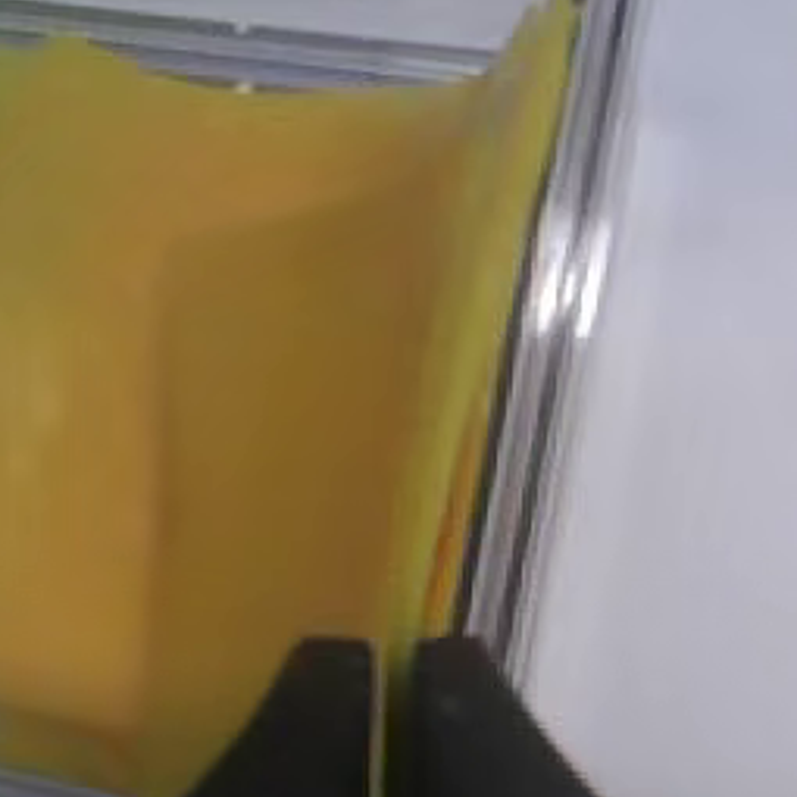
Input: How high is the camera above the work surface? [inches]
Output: 8.3
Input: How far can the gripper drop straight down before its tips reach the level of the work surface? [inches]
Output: 3.5
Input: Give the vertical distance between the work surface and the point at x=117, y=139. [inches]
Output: 1.2
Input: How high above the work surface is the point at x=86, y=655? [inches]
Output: 1.3
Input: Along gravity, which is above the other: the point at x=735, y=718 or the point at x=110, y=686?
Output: point at x=110, y=686
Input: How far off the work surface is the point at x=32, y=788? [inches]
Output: 0.6
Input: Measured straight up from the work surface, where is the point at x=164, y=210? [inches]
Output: 1.3
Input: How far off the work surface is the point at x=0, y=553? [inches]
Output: 1.3
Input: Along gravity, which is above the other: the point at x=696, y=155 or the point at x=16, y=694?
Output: point at x=16, y=694
